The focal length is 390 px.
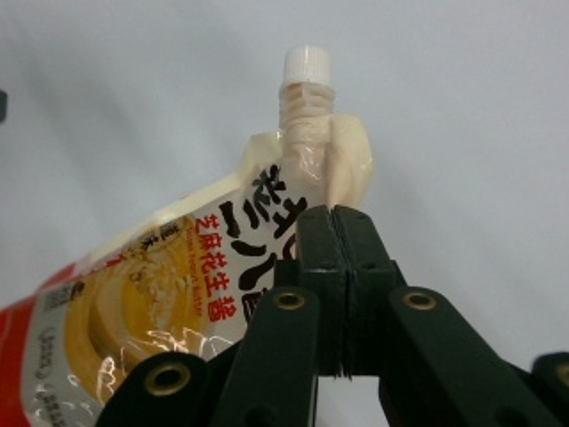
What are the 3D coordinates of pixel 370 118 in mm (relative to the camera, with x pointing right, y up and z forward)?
(53, 58, 236)

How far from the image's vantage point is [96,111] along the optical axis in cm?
22.5

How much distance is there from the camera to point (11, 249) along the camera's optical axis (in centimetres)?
18.3

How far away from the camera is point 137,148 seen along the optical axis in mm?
214

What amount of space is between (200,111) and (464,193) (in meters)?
0.160

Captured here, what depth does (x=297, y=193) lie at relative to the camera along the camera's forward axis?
11.3 cm

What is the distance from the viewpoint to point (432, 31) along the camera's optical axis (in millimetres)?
278

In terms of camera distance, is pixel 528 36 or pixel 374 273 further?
pixel 528 36

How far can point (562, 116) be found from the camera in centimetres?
24.6

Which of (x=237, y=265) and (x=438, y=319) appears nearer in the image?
(x=438, y=319)

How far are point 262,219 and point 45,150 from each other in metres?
0.151

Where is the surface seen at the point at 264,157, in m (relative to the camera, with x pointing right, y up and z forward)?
(-0.007, 0.019, 0.130)

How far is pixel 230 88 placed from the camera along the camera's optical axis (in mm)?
240

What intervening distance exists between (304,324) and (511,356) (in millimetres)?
156

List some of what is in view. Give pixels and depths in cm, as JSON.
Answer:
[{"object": "pouch", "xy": [187, 294], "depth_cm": 12.6}]

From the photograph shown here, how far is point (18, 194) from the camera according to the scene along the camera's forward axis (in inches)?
7.74

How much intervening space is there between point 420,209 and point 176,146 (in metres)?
0.138

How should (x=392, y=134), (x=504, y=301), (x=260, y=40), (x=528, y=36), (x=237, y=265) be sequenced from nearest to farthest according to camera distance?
(x=237, y=265) → (x=504, y=301) → (x=392, y=134) → (x=260, y=40) → (x=528, y=36)
